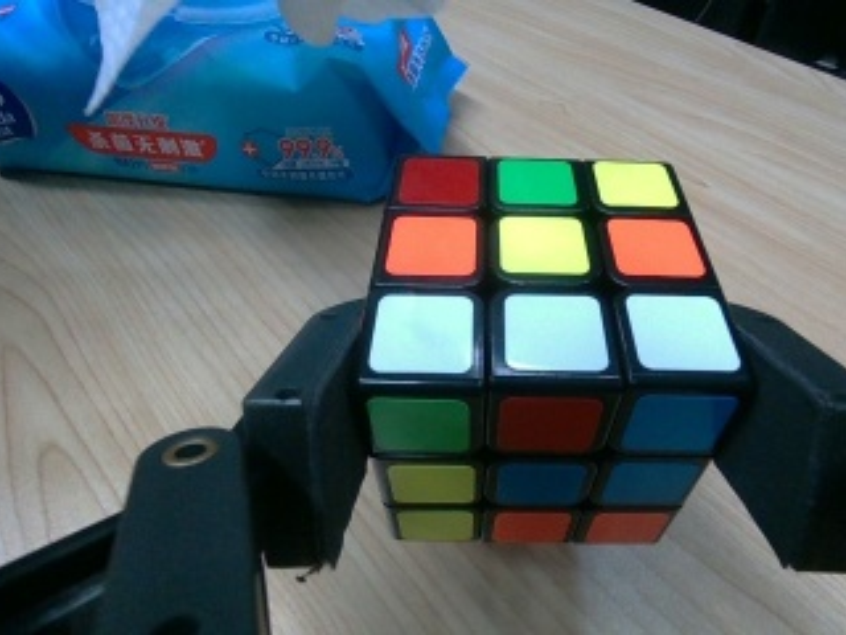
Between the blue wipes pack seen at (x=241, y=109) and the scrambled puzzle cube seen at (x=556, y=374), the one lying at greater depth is the blue wipes pack.
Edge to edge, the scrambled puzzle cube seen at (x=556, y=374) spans 5 cm.
